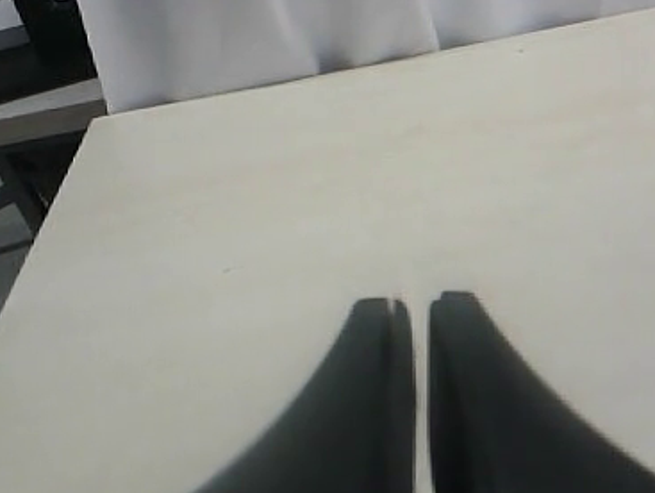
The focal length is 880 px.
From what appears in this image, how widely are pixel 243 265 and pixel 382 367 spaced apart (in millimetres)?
405

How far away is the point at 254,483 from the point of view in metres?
0.07

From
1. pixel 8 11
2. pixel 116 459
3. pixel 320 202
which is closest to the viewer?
pixel 116 459

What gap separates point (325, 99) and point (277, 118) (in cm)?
4.0

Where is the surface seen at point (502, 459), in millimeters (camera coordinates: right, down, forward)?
(15, 18, 75)

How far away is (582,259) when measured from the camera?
0.43 m

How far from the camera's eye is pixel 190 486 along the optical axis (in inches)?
14.82

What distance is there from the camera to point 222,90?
2.261ft

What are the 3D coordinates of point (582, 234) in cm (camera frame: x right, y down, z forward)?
(13.2, -0.6, 44.7)

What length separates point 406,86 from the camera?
0.63m

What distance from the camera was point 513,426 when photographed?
0.08m

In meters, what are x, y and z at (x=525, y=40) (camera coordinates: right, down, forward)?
(0.152, -0.158, 0.654)

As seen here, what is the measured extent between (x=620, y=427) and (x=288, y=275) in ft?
0.65

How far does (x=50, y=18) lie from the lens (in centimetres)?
79.1

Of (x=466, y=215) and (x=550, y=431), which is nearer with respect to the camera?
(x=550, y=431)

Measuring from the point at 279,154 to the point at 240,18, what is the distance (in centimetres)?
12.8

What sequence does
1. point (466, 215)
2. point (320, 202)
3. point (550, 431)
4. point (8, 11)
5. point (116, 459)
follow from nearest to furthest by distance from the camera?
1. point (550, 431)
2. point (116, 459)
3. point (466, 215)
4. point (320, 202)
5. point (8, 11)

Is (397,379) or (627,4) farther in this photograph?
(627,4)

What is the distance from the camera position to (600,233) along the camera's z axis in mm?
444

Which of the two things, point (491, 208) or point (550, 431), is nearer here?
point (550, 431)

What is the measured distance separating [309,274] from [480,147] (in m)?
0.14

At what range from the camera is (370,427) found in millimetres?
83

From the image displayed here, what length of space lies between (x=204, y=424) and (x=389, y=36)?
362 mm
